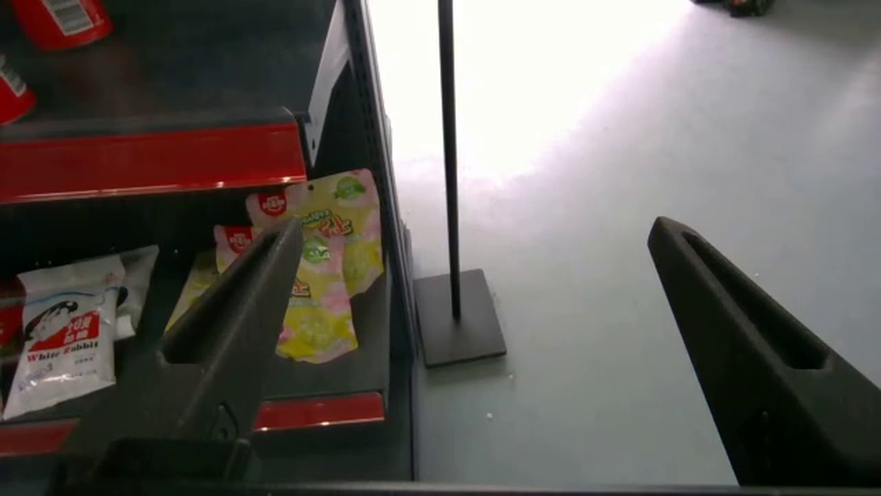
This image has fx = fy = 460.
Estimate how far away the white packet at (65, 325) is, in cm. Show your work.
Physical size ≈ 20.9 cm
Endpoints: (58, 402), (71, 265)
Size in the image = sqrt((71 - 58)^2 + (402 - 265)^2) = 138 px
Distance = focal length * physical size / size in the image = 460 * 20.9 / 138 = 69.7 cm
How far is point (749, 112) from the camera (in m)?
1.962
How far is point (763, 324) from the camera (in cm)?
9.0
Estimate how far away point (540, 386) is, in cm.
117.6
